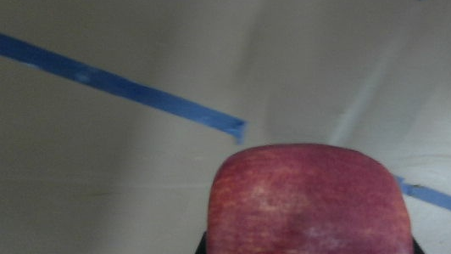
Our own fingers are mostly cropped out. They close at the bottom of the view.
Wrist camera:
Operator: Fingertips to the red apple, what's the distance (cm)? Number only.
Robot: 4.2
